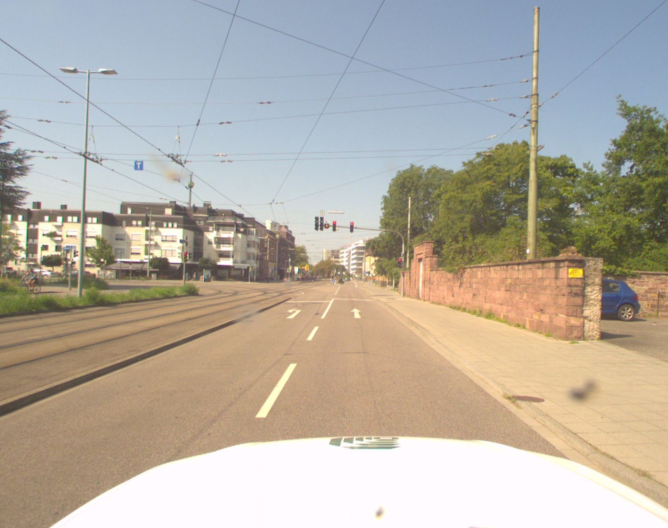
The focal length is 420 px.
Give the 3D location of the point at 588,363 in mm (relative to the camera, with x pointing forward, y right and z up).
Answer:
(7090, 4444, -1709)

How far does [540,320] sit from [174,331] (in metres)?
9.76

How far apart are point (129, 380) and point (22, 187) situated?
147 ft

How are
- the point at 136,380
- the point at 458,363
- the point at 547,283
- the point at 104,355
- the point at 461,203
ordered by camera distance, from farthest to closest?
1. the point at 461,203
2. the point at 547,283
3. the point at 104,355
4. the point at 458,363
5. the point at 136,380

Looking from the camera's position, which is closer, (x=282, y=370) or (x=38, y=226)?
(x=282, y=370)

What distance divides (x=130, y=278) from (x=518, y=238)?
3002 inches

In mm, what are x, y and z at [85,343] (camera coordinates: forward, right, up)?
(9613, -5392, -1730)

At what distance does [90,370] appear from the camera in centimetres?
689

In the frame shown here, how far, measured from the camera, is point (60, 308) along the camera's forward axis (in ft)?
54.2

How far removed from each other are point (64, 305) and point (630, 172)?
37806mm

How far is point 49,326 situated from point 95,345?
419 cm

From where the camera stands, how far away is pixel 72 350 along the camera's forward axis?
8.72 metres

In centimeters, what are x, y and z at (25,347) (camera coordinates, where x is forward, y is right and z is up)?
(901, -623, -169)

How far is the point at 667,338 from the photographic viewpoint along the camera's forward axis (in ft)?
33.4

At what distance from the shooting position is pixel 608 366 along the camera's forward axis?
6.82 m

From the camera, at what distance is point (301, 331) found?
1239cm

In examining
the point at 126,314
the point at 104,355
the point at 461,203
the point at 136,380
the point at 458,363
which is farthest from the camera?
the point at 461,203

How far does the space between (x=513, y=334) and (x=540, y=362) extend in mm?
3456

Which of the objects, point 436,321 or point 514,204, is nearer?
point 436,321

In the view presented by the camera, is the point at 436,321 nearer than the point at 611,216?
Yes

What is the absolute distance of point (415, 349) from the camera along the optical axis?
9041 millimetres

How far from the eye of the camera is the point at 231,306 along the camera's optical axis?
71.6 feet

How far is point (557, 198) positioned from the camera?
114 feet
